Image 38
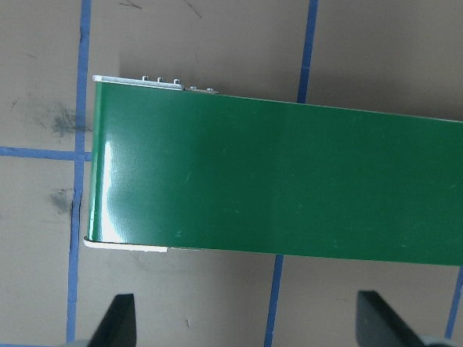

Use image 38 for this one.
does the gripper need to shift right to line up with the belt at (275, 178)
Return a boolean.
True
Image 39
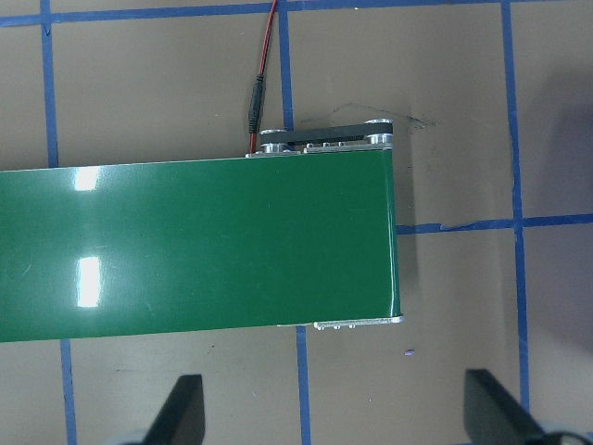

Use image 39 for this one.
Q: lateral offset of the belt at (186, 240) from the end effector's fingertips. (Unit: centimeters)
11.2 centimetres to the left.
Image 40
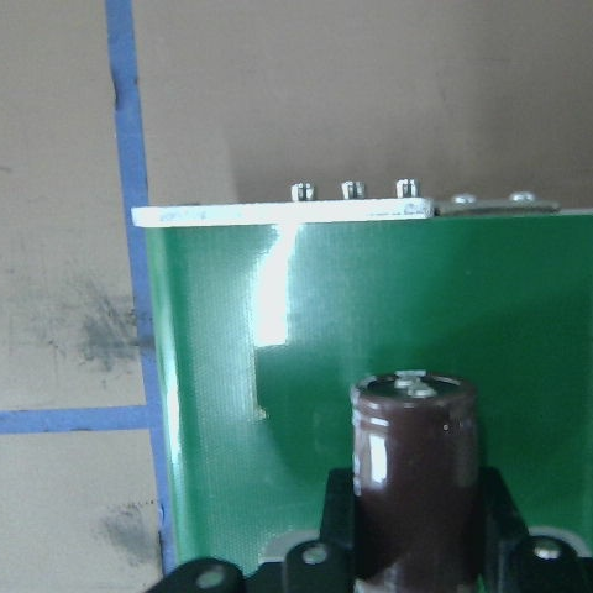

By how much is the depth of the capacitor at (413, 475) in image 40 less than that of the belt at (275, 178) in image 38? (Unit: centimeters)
22.3 centimetres.
